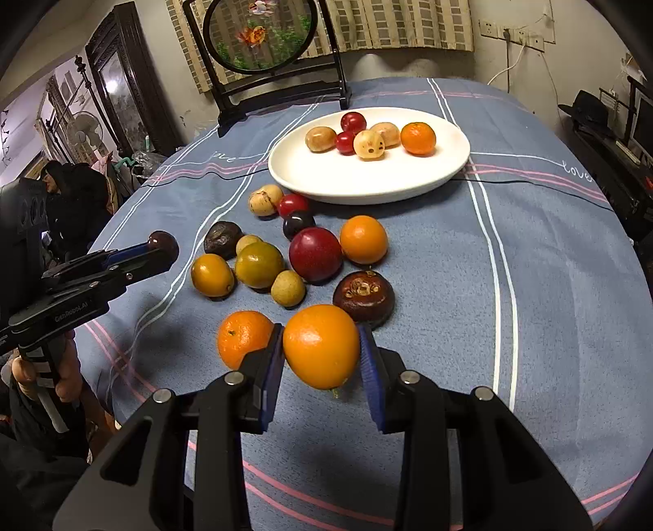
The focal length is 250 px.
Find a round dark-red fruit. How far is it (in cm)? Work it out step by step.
Location: (316, 253)
Edges: (296, 234), (335, 273)
Span in the image = sqrt((335 - 296)^2 + (273 - 234)^2) = 55 px
Real span: about 4.2 cm
Distance = focal length * real span / span in the image = 250 * 4.2 / 55 = 19.1 cm
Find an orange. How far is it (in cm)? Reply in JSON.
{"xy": [320, 336], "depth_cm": 10.0}
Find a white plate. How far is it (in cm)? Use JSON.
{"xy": [329, 177], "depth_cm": 28.9}
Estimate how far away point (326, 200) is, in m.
0.233
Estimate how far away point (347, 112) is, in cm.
35.9
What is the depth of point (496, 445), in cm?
4.1
